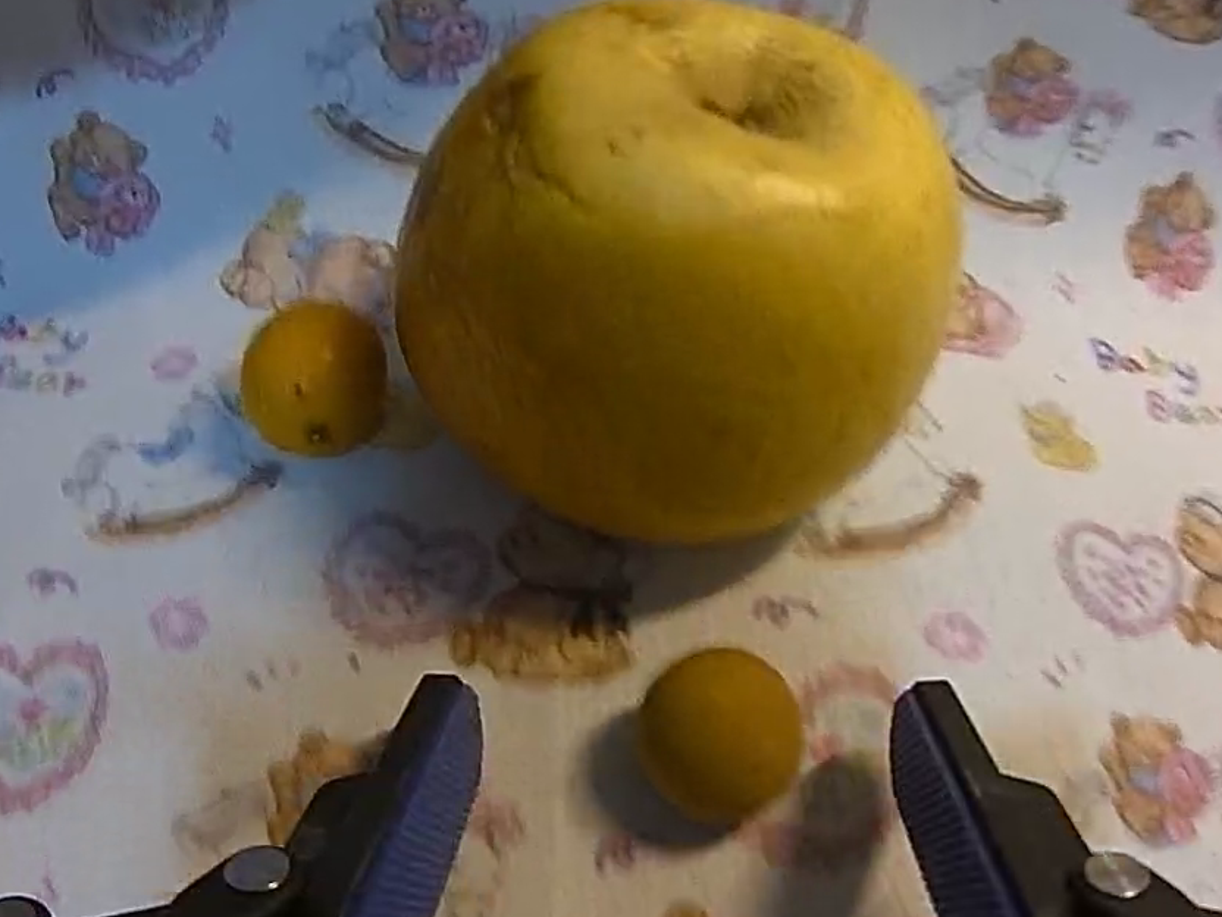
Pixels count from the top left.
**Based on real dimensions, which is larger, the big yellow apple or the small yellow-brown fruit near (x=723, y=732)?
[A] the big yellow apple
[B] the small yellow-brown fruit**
A

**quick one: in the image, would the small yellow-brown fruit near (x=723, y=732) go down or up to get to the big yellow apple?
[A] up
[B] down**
A

